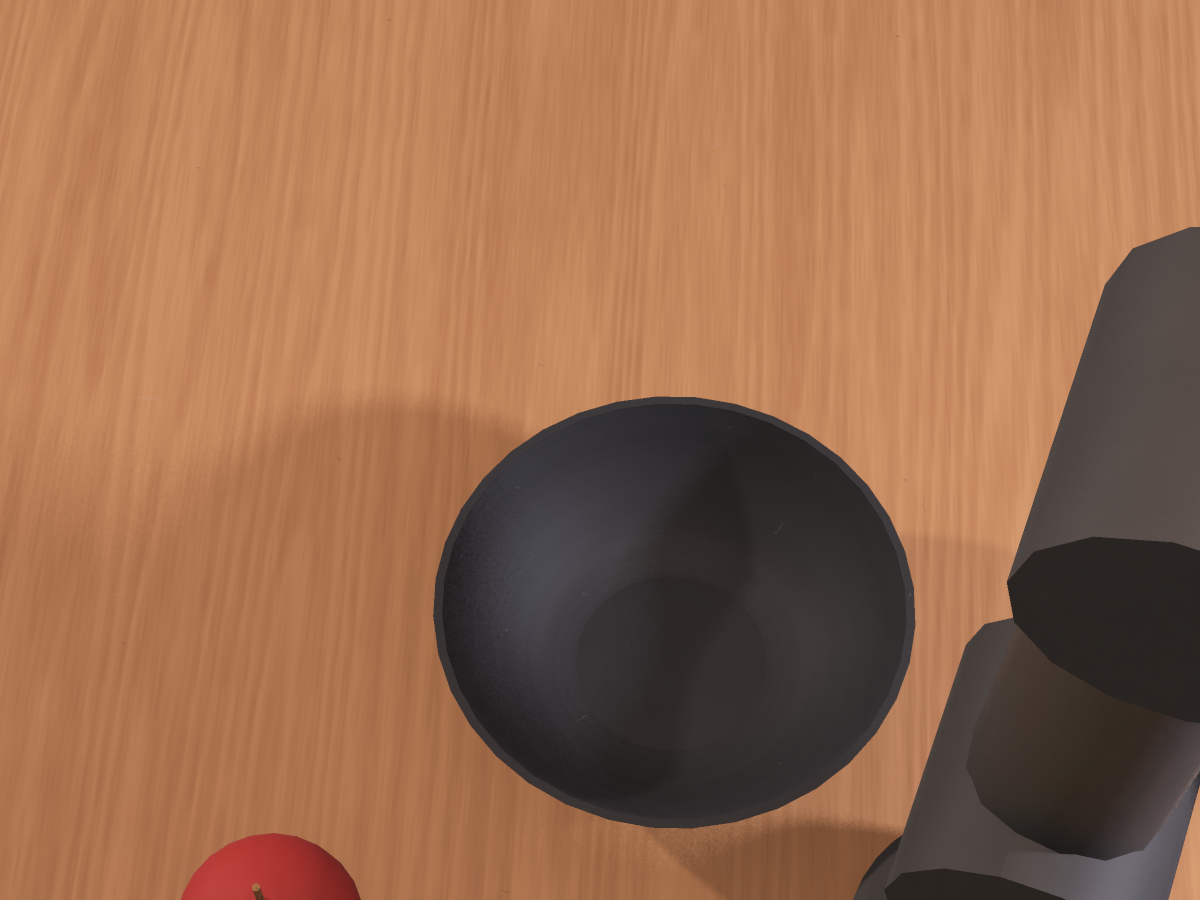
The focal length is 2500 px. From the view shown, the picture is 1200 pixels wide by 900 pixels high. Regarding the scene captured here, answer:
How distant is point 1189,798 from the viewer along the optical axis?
26.88 inches

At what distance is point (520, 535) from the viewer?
0.88 metres

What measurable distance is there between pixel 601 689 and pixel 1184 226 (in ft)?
0.99

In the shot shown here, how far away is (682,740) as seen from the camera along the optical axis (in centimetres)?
86.5

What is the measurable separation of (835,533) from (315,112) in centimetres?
28.9

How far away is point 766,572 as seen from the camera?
893mm

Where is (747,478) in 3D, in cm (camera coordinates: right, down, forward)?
(5.2, 1.0, 89.0)

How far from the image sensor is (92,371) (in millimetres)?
947

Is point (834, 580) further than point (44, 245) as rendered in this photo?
No

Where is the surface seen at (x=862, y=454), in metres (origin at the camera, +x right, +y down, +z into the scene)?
(0.097, 0.002, 0.927)

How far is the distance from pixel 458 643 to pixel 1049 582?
0.36 metres

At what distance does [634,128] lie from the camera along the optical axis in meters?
1.00

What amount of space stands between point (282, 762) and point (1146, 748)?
0.37 metres

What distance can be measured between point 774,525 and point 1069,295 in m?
0.16

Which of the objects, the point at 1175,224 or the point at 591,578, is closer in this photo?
the point at 591,578

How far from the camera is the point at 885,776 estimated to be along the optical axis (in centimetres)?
86.2

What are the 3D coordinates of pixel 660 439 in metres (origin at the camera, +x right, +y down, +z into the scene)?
(0.021, -0.004, 0.888)

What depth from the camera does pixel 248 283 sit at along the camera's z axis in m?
0.97

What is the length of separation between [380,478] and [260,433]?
50 mm

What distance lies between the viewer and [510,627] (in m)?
0.87

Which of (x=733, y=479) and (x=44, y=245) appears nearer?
(x=733, y=479)
